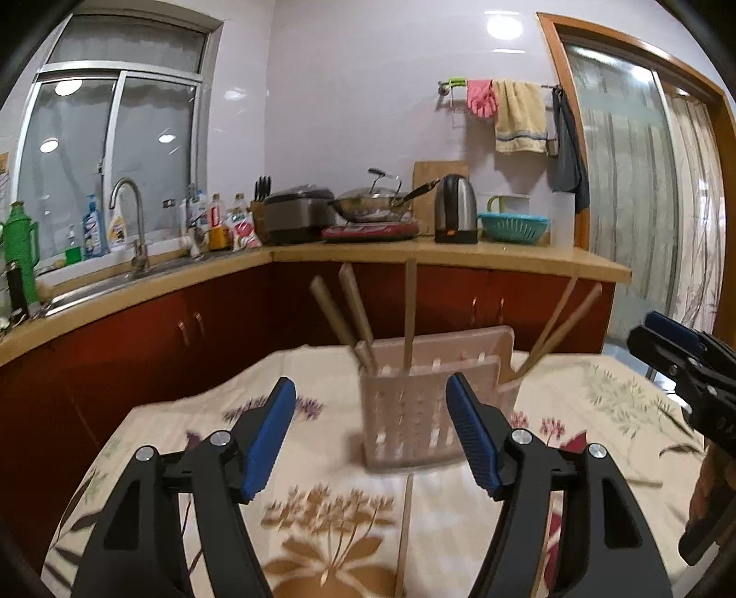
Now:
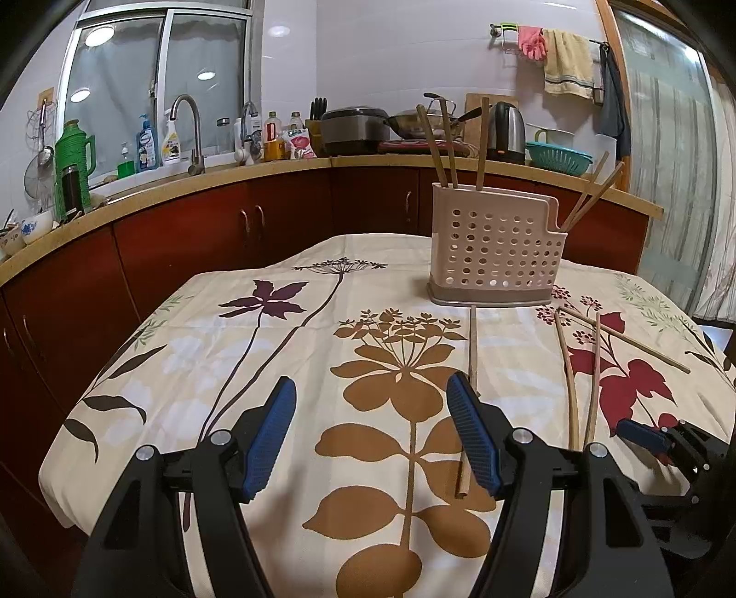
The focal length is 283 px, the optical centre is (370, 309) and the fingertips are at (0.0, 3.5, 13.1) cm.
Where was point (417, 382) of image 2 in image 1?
[343, 584]
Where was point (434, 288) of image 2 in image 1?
[367, 458]
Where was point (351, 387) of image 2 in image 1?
[278, 588]
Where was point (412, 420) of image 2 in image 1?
out of view
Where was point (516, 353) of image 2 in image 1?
[454, 533]
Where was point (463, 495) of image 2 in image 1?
out of view
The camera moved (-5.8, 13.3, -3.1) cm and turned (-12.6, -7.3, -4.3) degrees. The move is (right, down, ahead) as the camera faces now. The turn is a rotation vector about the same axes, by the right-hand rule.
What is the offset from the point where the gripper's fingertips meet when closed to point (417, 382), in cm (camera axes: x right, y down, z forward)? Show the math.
Same point in image 1: (343, 584)
Lens distortion: too large to triangulate
Depth ≈ 23.7 cm
Right of the camera ≈ 4.1 cm
Down from the camera ≈ 6.3 cm
From the fingertips = (right, down, depth) - fingertips = (4.1, 6.3, 23.7) - (0.0, 3.5, 13.1) = (4.1, 2.8, 10.6) cm
Between the fingers? no
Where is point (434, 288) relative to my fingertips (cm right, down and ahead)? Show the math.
Same point in image 1: (367, 458)
Lens distortion: too large to triangulate
Depth ≈ 35.2 cm
Right of the camera ≈ 8.2 cm
Down from the camera ≈ -2.6 cm
From the fingertips = (right, down, depth) - fingertips = (8.2, -2.6, 35.2) - (0.0, 3.5, 13.1) = (8.2, -6.1, 22.1) cm
Between the fingers? no
